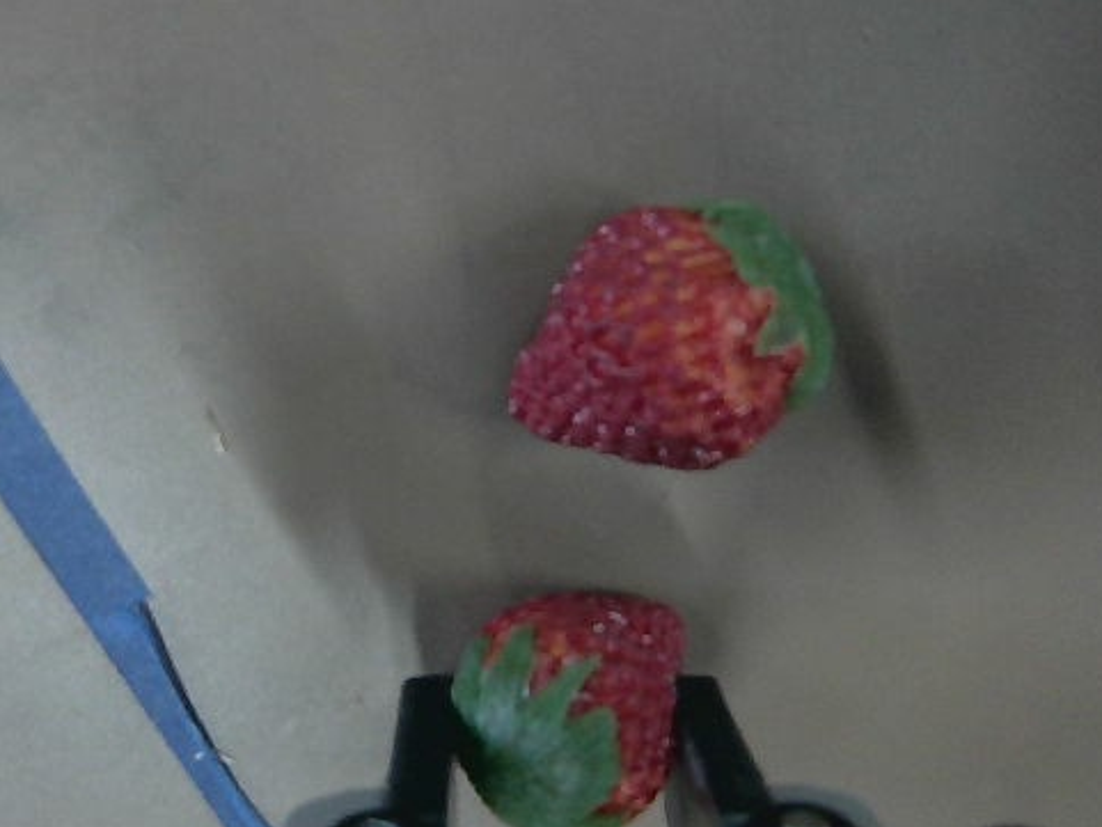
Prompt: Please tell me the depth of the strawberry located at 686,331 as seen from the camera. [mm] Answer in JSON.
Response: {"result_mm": 118}

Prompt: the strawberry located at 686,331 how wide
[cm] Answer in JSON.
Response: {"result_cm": 3.3}

